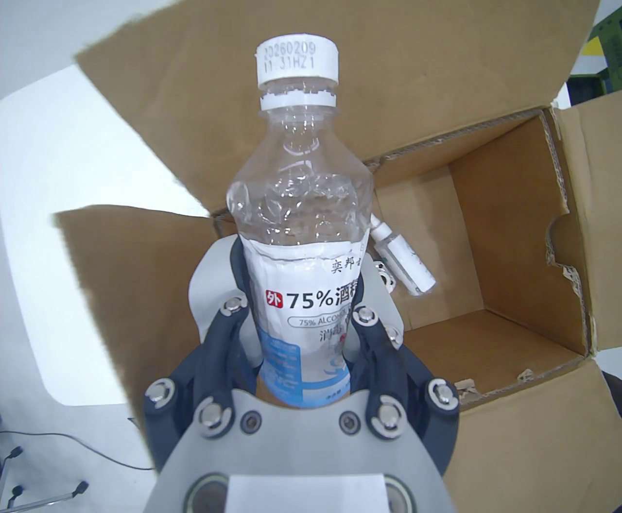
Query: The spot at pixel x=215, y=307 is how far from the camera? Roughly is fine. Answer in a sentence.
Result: The spot at pixel x=215, y=307 sits about 10 cm away.
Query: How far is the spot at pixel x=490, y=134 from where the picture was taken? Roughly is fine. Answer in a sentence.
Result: The spot at pixel x=490, y=134 sits about 21 cm away.
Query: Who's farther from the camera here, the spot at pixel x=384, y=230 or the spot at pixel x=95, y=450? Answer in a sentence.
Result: The spot at pixel x=95, y=450 is the farther one.
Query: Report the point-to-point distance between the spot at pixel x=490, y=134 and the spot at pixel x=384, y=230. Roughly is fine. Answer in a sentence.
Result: It comes to 15 cm.
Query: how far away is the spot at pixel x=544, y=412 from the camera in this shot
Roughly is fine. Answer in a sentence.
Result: That's 18 cm.
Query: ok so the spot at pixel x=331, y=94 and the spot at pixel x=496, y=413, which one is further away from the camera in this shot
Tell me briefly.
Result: The spot at pixel x=496, y=413, by depth.
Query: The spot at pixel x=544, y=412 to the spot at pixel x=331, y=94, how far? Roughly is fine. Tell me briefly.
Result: Somewhere around 30 cm.
